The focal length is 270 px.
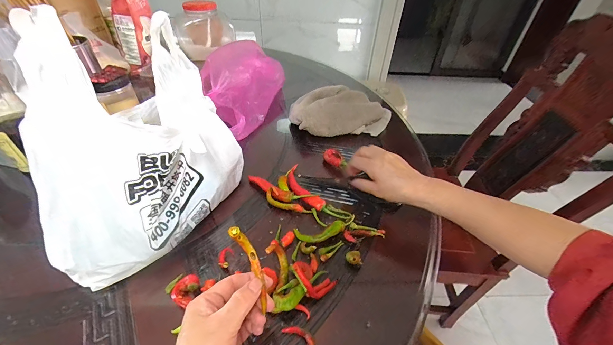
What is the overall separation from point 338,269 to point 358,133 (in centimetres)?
33.2

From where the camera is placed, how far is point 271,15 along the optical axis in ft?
4.166

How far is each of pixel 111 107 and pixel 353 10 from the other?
1112mm

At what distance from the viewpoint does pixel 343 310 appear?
1.404ft

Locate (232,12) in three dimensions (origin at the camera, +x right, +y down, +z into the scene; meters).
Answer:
(-0.347, -0.748, 1.253)

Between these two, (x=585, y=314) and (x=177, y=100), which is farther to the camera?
(x=177, y=100)

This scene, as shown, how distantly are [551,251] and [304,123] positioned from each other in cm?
44.0

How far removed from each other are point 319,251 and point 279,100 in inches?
18.83

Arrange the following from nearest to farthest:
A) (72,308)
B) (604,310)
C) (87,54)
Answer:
(604,310)
(72,308)
(87,54)

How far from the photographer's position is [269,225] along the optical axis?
43.9cm

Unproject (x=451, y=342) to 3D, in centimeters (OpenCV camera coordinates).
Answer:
(56.0, 65.4, 103.1)

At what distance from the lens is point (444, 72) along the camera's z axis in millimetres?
2299

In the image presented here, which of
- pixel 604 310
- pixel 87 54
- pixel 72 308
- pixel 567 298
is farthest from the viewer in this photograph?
pixel 87 54

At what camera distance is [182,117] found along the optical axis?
0.400 metres

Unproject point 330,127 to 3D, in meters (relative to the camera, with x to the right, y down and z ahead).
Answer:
(0.053, -0.099, 0.590)

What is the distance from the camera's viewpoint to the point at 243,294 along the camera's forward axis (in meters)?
0.238

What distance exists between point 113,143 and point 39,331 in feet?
0.797

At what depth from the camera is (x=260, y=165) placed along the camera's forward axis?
1.801 ft

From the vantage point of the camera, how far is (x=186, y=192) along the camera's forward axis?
389mm

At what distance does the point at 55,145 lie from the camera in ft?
0.943

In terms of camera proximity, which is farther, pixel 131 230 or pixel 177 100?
pixel 177 100

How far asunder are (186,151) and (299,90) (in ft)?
2.178
